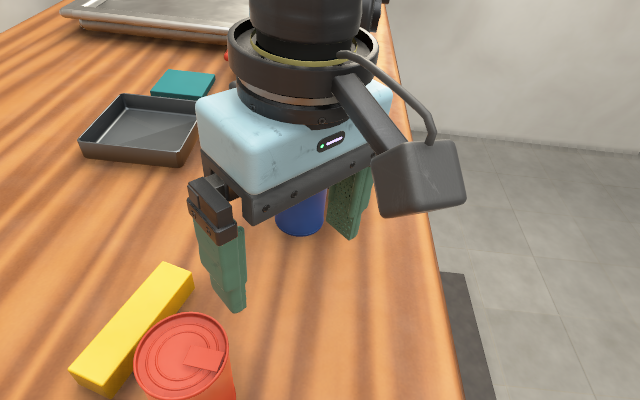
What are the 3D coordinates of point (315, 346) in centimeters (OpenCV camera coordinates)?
(-0.4, 13.9, 36.9)

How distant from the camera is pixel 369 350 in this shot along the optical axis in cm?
37.1

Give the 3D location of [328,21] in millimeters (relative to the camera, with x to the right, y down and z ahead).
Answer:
(3, -70, 153)

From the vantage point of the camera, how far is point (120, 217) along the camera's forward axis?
46.7 centimetres

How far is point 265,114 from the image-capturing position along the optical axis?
17.5 centimetres

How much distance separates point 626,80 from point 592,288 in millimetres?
1279

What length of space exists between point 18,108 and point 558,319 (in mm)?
1775

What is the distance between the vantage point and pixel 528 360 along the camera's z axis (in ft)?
4.525

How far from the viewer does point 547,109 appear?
2305mm

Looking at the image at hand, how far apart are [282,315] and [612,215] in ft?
7.350

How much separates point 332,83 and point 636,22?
100.11 inches

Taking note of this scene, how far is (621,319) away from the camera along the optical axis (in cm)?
154.2

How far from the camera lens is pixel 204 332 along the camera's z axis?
279 millimetres

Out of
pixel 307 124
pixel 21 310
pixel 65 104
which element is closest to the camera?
pixel 307 124

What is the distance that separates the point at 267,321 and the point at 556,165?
7.972 feet

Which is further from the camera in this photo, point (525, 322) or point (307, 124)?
point (525, 322)

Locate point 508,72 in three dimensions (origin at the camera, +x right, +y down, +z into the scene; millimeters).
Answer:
(1049, -710, 2171)

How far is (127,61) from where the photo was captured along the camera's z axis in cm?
77.0

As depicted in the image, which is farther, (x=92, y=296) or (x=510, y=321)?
(x=510, y=321)

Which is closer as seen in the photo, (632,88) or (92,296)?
(92,296)

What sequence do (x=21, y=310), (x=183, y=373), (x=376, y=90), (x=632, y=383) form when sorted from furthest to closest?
1. (x=632, y=383)
2. (x=21, y=310)
3. (x=183, y=373)
4. (x=376, y=90)

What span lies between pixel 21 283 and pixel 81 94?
1.294 feet

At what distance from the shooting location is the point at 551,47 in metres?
2.067
